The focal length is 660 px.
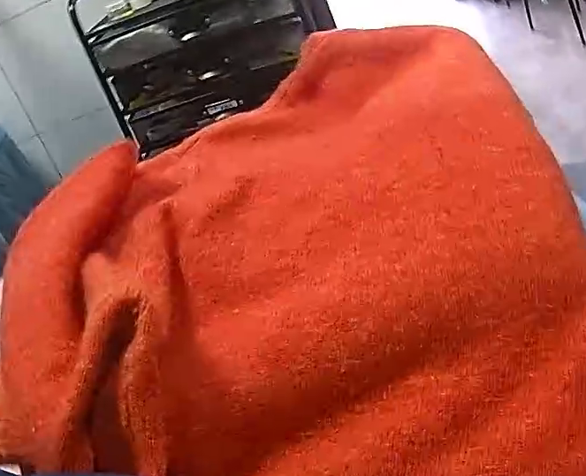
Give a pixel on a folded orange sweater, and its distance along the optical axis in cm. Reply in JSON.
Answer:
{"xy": [336, 294], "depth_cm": 19.3}

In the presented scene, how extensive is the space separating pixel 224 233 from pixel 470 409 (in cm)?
9.5

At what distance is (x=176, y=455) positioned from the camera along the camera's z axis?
7.16 inches

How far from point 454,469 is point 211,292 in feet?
0.298

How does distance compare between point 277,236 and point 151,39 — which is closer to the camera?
point 277,236

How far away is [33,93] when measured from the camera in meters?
1.426

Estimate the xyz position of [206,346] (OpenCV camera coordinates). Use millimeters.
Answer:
(-25, 32, 191)

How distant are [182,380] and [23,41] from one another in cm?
139.9

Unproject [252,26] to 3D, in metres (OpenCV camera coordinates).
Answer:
(-0.051, -0.321, 0.963)

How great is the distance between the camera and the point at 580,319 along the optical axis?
0.183 m

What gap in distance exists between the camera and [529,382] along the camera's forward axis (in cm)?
18.0

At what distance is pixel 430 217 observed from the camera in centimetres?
20.2

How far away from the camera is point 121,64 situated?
0.979 m

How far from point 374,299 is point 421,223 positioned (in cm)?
3.0

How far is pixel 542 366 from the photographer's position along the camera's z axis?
0.181 meters

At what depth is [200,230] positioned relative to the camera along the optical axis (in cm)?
21.5
